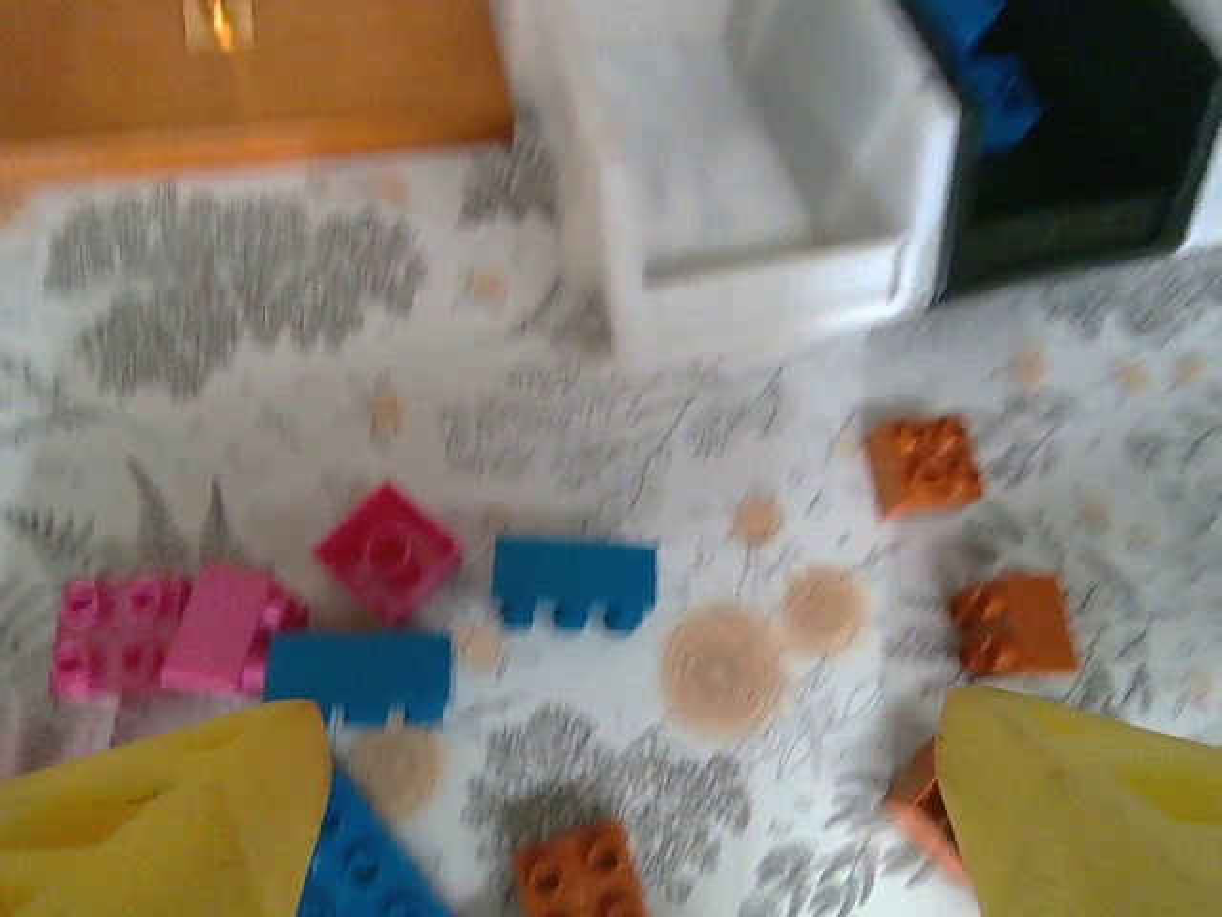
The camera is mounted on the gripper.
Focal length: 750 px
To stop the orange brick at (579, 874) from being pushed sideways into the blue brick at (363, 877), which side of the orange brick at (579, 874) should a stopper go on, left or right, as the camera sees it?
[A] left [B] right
[A]
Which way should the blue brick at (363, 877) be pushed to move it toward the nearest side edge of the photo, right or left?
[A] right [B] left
[B]
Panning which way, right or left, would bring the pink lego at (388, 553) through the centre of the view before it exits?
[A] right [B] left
[B]
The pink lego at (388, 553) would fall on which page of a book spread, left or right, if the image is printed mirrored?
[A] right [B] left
[A]
